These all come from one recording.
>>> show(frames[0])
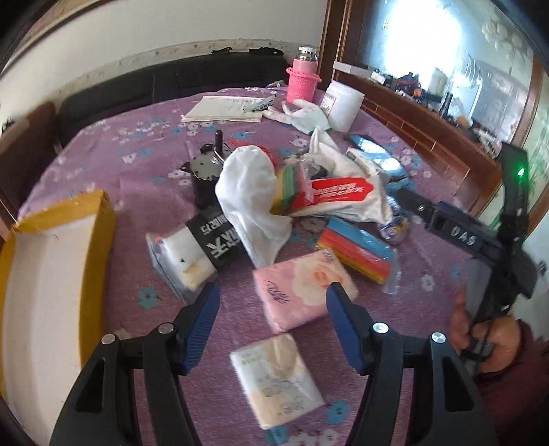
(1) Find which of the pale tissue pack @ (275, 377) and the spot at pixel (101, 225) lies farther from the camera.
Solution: The spot at pixel (101, 225)
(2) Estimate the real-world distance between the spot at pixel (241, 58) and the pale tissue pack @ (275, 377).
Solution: Approx. 167.6 cm
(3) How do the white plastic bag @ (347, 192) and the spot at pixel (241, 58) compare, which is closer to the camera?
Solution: The white plastic bag @ (347, 192)
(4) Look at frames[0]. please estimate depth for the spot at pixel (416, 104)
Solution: Approx. 70.8 cm
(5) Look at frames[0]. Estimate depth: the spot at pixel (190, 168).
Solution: Approx. 20.9 cm
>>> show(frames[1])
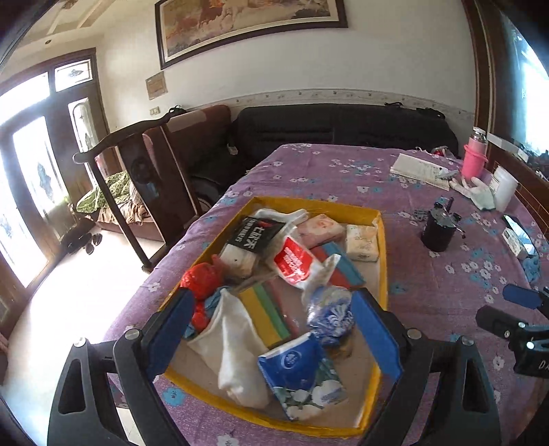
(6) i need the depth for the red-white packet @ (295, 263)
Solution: Approx. 25.2 cm
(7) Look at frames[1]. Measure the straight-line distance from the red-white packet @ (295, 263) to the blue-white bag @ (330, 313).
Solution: Approx. 7.8 cm
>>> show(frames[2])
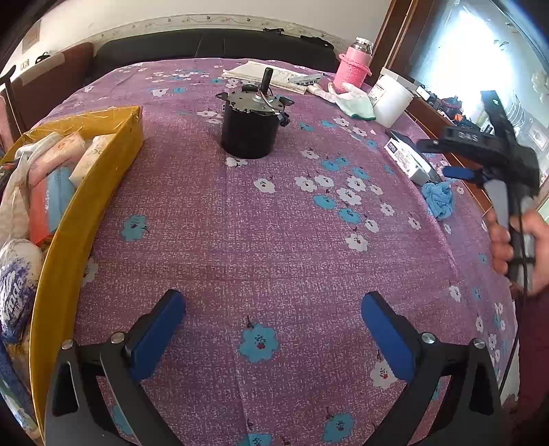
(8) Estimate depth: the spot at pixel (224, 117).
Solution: Approx. 18.1 cm
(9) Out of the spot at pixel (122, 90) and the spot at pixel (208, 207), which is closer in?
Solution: The spot at pixel (208, 207)
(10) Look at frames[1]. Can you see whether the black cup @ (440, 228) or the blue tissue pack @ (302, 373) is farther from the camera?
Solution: The black cup
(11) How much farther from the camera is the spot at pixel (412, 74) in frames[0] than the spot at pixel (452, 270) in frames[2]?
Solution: 54.3 cm
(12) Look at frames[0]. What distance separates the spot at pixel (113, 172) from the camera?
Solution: Approx. 27.2 cm
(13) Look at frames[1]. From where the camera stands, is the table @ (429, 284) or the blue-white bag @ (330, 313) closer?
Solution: The blue-white bag
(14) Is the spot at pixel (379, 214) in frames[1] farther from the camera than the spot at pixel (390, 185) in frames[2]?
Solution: Yep
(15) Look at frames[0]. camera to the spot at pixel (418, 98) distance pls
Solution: Approx. 72.5 cm
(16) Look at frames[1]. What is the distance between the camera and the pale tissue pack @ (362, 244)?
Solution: Approx. 28.9 cm
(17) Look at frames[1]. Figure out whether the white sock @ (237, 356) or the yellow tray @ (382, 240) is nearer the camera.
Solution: The white sock
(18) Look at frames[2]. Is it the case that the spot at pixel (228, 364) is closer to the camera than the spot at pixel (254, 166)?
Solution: Yep
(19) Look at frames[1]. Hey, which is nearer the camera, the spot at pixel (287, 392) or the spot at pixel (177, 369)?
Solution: The spot at pixel (287, 392)
